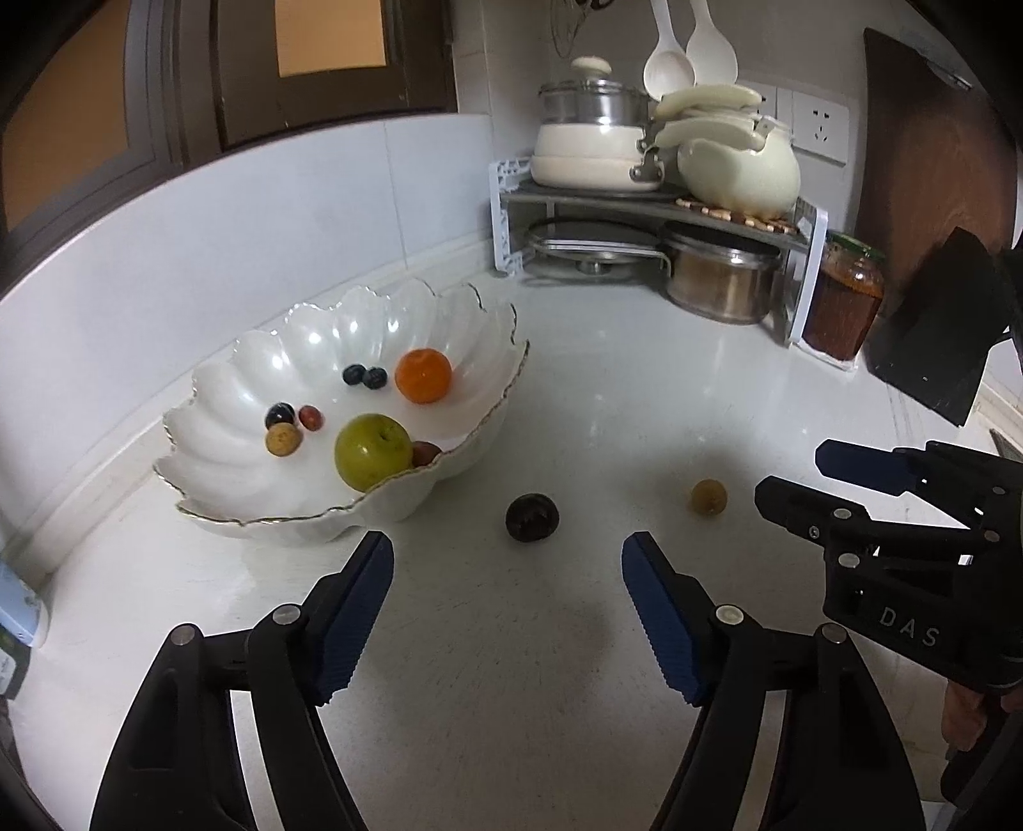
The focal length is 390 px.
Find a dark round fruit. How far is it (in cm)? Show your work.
Position in the image: (533, 518)
Opposite edges: (505, 524), (558, 510)
Apparent span = √((558 − 505)² + (524 − 510)²) = 55 px
Real span ≈ 3.0 cm
Depth = focal length × real span ÷ apparent span = 390 × 3.0 ÷ 55 = 21.3 cm
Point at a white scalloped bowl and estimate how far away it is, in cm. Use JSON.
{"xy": [267, 345], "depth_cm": 31.8}
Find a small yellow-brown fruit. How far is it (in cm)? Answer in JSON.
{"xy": [707, 498], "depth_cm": 21.1}
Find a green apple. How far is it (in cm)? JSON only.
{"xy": [373, 450], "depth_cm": 21.4}
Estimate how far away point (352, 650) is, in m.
0.076
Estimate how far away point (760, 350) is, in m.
0.362
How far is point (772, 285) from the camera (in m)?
0.379
